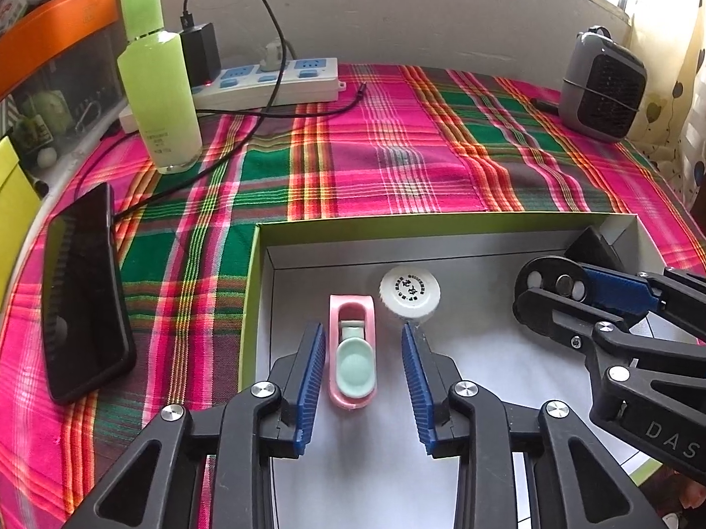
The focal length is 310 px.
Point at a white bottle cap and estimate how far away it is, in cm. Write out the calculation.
Pixel: (410, 293)
Edges: (379, 286), (440, 299)
Span in pixels = √((440 − 379)² + (299 − 286)²) = 62 px
Real span ≈ 2.7 cm
Depth = focal length × real span ÷ span in pixels = 310 × 2.7 ÷ 62 = 13.5 cm
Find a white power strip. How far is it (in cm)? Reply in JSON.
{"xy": [273, 79], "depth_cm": 25.6}
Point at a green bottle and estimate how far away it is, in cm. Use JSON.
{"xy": [159, 79], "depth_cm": 14.9}
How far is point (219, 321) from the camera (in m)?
0.136
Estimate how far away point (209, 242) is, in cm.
16.5
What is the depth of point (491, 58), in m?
0.416
